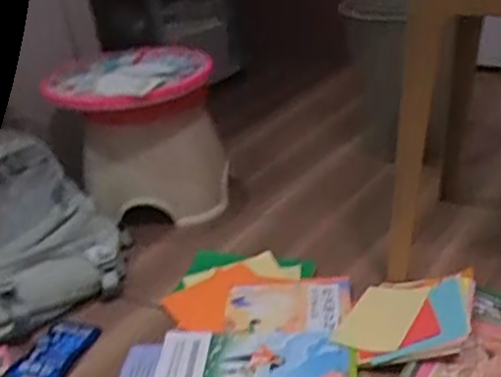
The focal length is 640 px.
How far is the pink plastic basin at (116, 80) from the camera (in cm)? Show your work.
Opposite edges: (41, 94), (213, 61)
Physical span ≈ 30.4 cm
Apparent span = √((213 − 41)² + (94 − 61)²) = 175 px
Distance from the camera = focal length × physical span / apparent span = 640 × 30.4 / 175 = 111.2 cm
